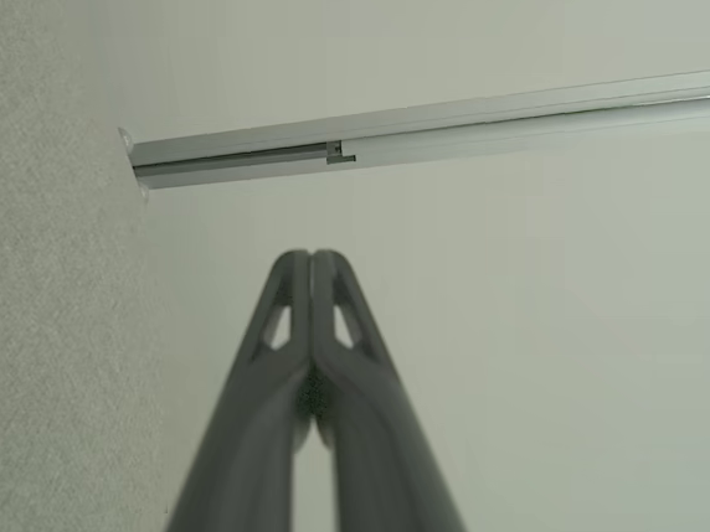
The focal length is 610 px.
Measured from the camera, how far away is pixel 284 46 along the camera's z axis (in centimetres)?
64.8

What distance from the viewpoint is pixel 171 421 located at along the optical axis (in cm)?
40.7

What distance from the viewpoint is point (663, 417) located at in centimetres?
92.3

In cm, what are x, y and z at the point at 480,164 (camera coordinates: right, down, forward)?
(14.9, -12.2, 72.0)

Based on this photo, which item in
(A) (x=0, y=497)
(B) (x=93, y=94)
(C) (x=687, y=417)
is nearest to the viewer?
(A) (x=0, y=497)

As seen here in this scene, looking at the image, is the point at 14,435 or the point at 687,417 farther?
the point at 687,417

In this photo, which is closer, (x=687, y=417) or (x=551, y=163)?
(x=551, y=163)

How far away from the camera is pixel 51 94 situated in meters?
0.30

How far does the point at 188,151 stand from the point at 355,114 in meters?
0.21

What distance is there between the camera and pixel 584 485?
100.0 centimetres

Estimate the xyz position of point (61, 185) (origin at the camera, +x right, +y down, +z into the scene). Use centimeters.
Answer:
(-15.0, -4.1, 30.0)

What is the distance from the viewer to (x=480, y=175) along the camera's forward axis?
2.385ft

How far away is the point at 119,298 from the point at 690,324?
76.4 centimetres

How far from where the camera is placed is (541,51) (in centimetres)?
64.9

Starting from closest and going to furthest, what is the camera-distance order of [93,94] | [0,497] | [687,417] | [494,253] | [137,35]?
[0,497]
[93,94]
[137,35]
[494,253]
[687,417]

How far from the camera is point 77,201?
0.32m

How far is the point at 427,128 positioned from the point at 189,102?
0.911ft

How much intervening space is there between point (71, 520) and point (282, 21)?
1.722 feet

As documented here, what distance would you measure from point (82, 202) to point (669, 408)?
0.88m

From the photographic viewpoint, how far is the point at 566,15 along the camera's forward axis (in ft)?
2.06

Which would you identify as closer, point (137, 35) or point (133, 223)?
point (133, 223)

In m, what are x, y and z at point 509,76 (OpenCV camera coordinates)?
(0.170, -0.210, 0.663)

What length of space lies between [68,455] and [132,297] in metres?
0.11
